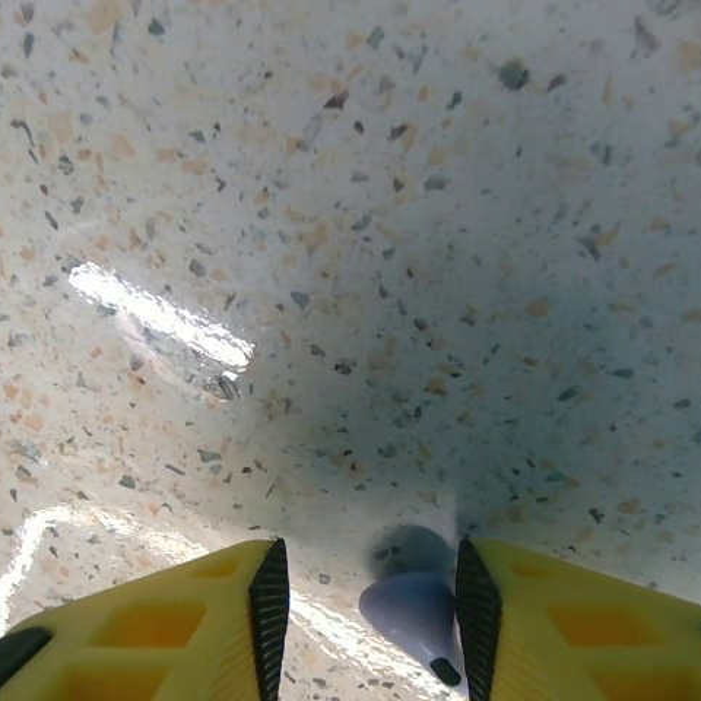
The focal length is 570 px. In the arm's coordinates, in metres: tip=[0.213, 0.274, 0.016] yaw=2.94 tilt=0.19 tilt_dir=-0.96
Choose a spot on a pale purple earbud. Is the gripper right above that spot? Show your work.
Pale purple earbud: at (412, 605)
Going straight down, the gripper lands at: (376, 540)
Offset right in the picture ~ 0.006 m
Offset up in the picture ~ -0.005 m
Picture right, in the arm's axes = (cos(yaw), sin(yaw)) = (cos(2.94), sin(2.94)) = (-0.980, 0.200)
Picture up, in the arm's axes = (-sin(yaw), cos(yaw)) = (-0.200, -0.980)
Move = offset right * picture right + offset up * picture up = 0.006 * (-0.980, 0.200) + (-0.005) * (-0.200, -0.980) = (-0.005, 0.006) m
Goal = tip + move = (0.213, 0.274) + (-0.005, 0.006) = (0.208, 0.280) m
Distance to move = sqrt((-0.005)**2 + 0.006**2) = 0.008 m
Lined up (within 0.02 m)? 0.008 < 0.02, so yes
